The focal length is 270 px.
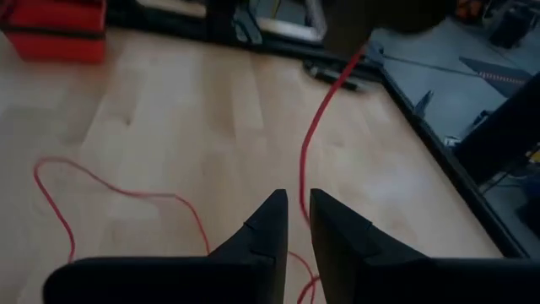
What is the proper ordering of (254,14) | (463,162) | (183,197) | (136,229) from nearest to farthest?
(136,229) → (183,197) → (254,14) → (463,162)

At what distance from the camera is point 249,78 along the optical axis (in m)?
0.480

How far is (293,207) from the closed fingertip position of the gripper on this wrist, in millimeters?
214

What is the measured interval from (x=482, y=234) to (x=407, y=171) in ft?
0.415

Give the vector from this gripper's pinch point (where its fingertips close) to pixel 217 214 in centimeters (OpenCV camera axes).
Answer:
(-6.8, 4.5, 17.7)

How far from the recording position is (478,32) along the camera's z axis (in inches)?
186.15

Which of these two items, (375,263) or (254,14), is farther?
(254,14)

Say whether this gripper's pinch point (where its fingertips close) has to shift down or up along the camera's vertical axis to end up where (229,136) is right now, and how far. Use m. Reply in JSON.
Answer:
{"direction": "up", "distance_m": 0.041}

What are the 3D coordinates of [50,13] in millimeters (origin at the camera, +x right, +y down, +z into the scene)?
(-330, -208, 404)

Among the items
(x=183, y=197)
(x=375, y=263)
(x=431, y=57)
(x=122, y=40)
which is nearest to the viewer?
(x=375, y=263)

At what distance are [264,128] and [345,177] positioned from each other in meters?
0.134

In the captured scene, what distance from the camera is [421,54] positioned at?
331.6cm

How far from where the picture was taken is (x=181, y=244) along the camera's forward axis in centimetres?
25.5

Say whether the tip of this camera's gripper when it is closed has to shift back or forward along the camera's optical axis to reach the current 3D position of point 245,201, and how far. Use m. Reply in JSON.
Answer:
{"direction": "forward", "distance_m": 0.197}

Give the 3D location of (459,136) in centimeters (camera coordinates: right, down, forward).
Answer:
(156.7, -14.2, 227.9)

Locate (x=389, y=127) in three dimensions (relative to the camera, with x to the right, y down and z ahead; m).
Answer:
(0.213, -0.048, 0.498)

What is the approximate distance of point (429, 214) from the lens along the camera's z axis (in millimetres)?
372

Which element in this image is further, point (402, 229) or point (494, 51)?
point (494, 51)

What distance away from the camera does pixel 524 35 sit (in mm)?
4108

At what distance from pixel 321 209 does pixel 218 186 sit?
0.785ft

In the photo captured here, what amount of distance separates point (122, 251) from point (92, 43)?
29.2 cm

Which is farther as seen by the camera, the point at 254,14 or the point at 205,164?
the point at 254,14

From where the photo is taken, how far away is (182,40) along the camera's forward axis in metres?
0.505

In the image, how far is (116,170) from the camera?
28.9 cm

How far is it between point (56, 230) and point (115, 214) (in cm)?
4.5

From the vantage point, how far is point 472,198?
40.5 cm

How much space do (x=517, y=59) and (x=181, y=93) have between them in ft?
18.347
